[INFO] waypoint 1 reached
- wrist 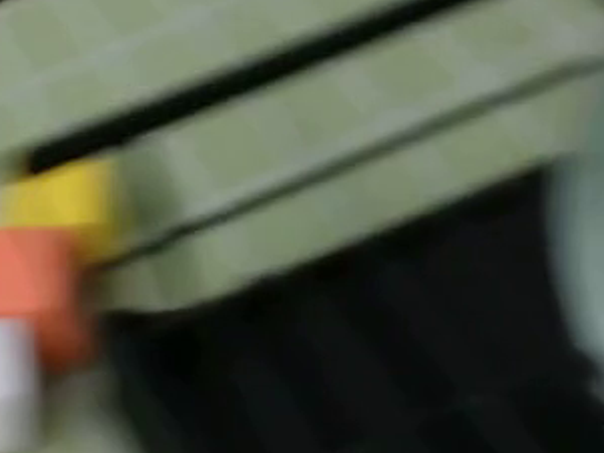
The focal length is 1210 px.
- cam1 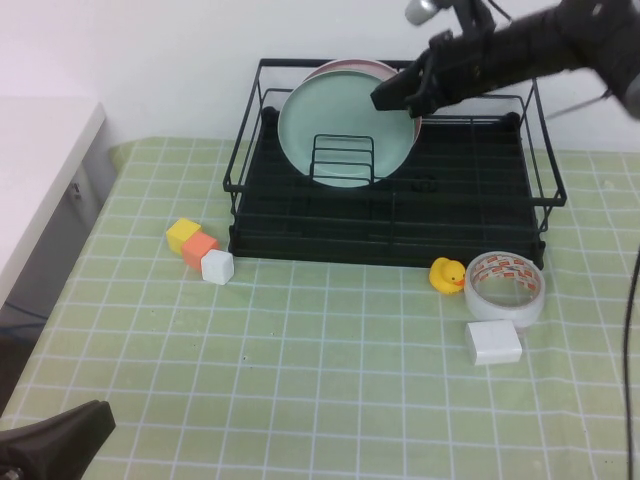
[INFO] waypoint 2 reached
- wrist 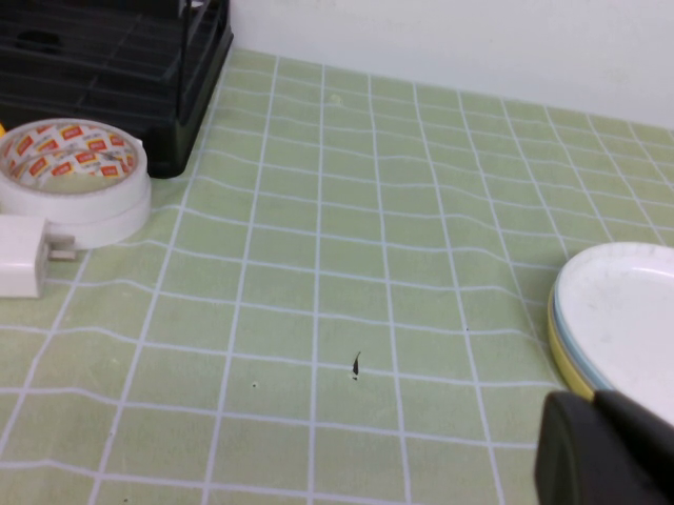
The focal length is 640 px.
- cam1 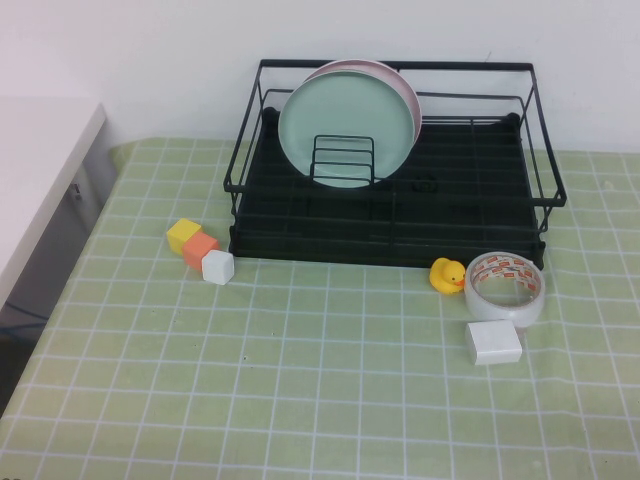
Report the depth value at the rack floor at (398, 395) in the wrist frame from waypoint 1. 0.357 metres
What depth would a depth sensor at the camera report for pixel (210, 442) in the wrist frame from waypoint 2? 0.320 metres
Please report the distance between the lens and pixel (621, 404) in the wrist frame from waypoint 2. 0.107 metres
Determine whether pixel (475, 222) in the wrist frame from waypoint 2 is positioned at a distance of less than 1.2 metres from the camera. yes
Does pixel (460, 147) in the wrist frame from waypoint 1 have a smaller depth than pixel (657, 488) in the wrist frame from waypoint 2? no
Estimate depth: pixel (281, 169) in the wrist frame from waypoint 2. 0.494 metres
